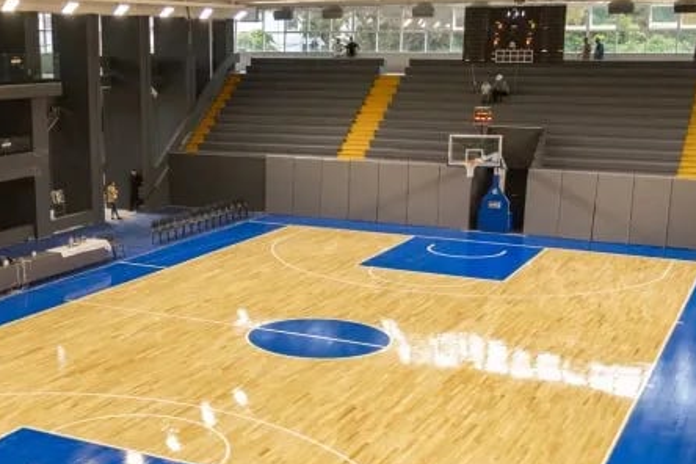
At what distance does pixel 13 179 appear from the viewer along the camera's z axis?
22071 millimetres

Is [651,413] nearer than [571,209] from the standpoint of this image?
Yes

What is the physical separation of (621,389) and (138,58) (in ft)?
55.7

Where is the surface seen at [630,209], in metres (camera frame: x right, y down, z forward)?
(6.24, -0.47, 23.81)

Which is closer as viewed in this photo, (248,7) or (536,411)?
(536,411)

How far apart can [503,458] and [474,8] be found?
1346 centimetres

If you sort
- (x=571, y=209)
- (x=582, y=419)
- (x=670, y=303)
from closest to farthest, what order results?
(x=582, y=419) → (x=670, y=303) → (x=571, y=209)

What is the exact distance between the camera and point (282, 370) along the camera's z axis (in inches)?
541

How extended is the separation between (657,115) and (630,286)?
8.04 metres

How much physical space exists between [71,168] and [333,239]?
6.72 meters

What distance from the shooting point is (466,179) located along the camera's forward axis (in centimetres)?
2528

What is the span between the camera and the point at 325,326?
632 inches

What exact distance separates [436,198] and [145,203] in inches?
307

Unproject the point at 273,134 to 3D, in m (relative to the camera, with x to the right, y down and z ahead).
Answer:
(-2.08, -2.66, 28.12)

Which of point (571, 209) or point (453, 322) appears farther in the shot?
point (571, 209)

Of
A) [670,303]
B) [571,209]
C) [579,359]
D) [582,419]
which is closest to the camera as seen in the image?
[582,419]

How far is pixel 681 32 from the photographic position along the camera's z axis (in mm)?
28766

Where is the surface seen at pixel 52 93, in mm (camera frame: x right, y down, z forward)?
(-6608, -3105, 22450)

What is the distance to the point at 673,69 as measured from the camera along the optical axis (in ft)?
90.3

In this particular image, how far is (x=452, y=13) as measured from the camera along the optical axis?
98.5 feet

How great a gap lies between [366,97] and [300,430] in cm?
1827

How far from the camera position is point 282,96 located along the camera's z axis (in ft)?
96.5

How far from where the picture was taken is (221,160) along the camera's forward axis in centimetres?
2704
